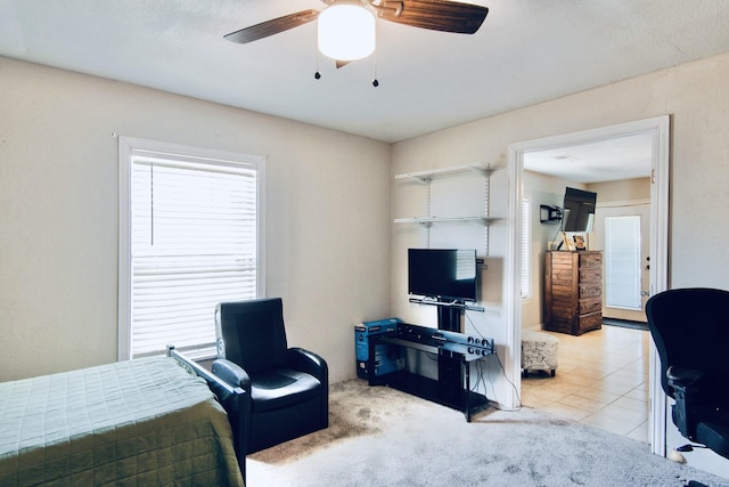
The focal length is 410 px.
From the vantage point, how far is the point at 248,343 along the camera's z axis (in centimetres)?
327

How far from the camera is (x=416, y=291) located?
4.05m

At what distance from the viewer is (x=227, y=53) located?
2.48 metres

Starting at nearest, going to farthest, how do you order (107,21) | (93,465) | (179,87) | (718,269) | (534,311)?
(93,465), (107,21), (718,269), (179,87), (534,311)

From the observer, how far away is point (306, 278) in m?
3.96

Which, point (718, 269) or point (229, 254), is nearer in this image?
point (718, 269)

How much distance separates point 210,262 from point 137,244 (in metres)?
0.56

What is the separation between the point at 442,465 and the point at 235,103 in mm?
3119

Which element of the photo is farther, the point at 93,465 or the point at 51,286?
the point at 51,286

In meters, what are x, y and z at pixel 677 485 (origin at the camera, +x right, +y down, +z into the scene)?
(1.82, 1.40, 2.36)

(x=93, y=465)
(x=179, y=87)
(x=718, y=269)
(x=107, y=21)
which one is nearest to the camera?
(x=93, y=465)

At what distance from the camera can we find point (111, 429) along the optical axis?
1.70m

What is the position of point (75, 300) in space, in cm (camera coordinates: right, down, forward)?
(-195, 38, 274)

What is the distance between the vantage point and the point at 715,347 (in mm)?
2180

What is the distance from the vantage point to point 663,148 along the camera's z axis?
2711mm

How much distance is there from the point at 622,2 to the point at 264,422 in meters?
3.17

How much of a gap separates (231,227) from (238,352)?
41.5 inches

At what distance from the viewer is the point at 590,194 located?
21.2 feet

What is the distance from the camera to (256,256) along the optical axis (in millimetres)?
3625

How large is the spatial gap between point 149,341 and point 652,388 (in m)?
3.61

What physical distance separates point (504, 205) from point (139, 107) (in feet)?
9.98

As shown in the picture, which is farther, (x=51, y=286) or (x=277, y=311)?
(x=277, y=311)

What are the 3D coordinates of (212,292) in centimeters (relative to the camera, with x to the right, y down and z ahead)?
(-127, 41, 339)
